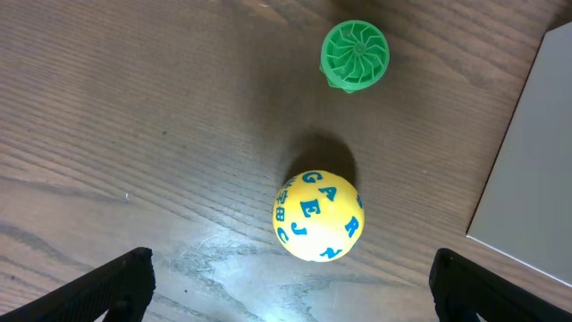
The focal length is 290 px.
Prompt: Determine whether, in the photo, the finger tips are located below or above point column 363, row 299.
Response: Above

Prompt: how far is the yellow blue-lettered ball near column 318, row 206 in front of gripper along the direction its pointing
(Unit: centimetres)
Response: Approximately 8.3 centimetres

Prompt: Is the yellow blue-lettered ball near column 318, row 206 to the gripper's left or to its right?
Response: Right

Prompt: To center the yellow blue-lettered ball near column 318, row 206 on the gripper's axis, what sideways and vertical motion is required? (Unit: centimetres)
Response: Right by 2.0 centimetres, down by 3.5 centimetres

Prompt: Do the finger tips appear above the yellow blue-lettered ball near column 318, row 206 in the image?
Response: No

